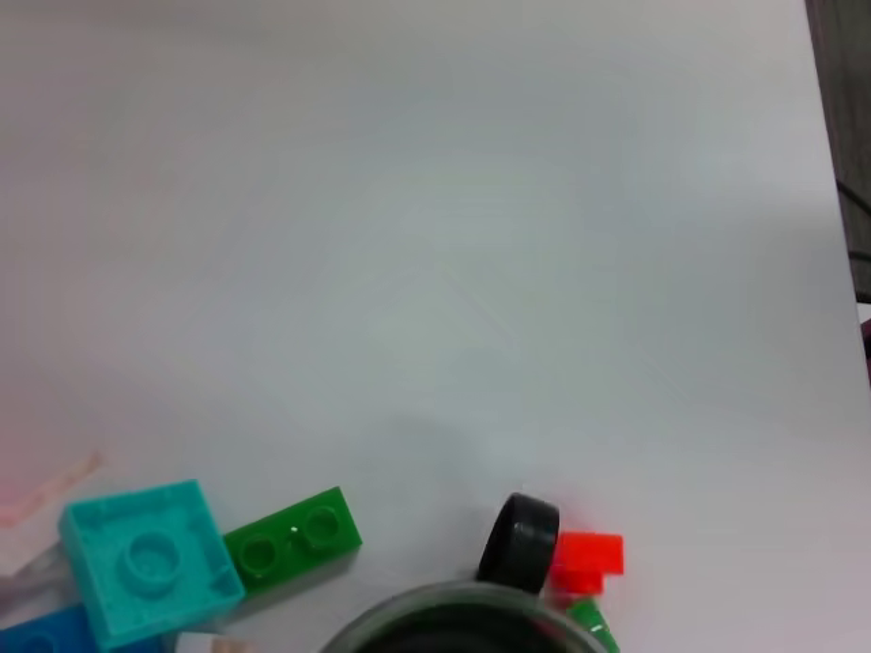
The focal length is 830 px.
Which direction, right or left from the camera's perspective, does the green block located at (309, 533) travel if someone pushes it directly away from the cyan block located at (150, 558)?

Right

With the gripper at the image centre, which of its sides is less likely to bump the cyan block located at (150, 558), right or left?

Right

